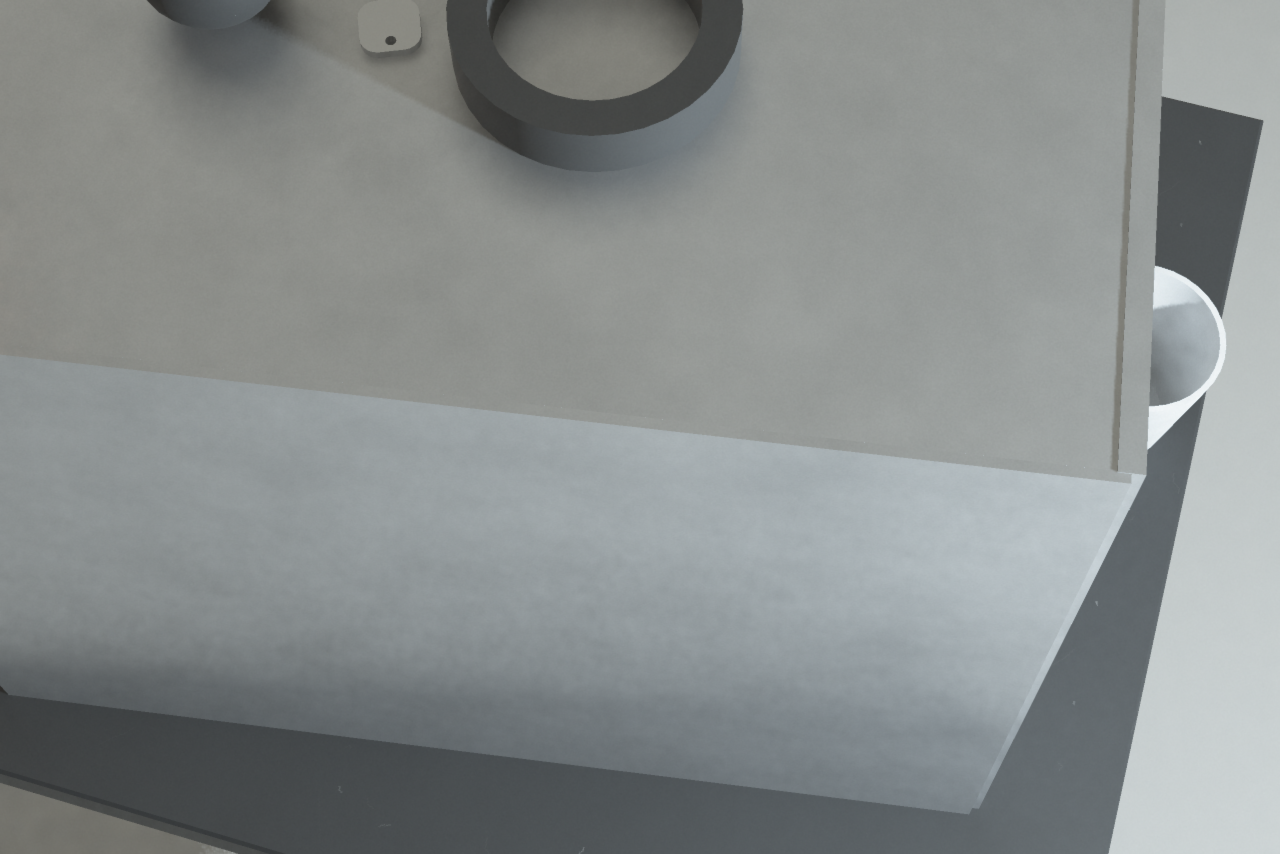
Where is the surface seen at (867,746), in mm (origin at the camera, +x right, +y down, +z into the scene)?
(107, 150, 1034)

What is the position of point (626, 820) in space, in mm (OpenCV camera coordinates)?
(-7, 200, 1120)

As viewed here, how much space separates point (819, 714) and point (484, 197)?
1.108 feet

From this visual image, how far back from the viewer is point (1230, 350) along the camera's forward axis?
2.036m

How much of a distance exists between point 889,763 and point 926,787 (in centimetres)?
4.0

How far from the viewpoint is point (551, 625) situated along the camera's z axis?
3.063 ft

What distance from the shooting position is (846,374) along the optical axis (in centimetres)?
74.2

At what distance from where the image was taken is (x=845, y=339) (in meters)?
0.747

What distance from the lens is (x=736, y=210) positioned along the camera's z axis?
76.8 cm

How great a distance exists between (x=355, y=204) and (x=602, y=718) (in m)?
0.361

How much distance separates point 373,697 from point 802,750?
0.208 m

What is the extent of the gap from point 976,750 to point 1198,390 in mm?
232

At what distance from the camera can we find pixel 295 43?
0.799 metres

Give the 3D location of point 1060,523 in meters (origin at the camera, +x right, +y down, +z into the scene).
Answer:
(0.145, 0.033, 0.762)

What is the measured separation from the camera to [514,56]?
796mm

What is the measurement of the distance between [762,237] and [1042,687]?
1.518 feet

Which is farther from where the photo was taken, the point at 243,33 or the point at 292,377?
the point at 243,33

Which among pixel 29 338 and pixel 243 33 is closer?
pixel 29 338

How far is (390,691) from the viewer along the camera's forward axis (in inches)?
41.51

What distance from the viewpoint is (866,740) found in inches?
40.38
